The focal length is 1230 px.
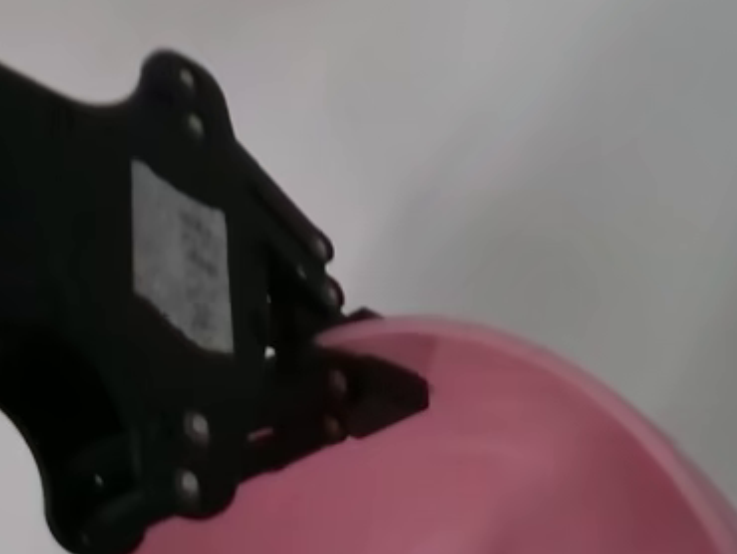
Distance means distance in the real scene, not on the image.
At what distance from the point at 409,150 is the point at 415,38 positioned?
0.054 ft

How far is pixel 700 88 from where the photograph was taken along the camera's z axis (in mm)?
160

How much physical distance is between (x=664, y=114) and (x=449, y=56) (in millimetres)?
32

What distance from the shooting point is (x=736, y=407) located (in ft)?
0.503

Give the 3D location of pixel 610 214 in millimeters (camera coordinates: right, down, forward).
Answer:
(32, -8, 163)

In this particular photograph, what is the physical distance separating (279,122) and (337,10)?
0.74 inches

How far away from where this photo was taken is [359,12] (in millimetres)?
184

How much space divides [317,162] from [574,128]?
0.039m

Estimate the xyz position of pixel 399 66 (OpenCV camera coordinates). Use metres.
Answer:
(0.004, -0.031, 0.179)

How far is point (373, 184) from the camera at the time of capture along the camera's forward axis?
17.8cm

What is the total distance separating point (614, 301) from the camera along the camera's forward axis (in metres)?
0.162

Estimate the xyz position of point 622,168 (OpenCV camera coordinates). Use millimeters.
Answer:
(33, -14, 163)

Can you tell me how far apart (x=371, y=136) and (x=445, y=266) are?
0.88 inches

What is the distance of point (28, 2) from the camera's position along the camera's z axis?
0.220m

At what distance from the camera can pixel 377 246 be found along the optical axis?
0.585ft

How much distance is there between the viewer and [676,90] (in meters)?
0.162

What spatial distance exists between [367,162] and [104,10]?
0.059 m

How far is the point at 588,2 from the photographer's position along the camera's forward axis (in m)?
0.169
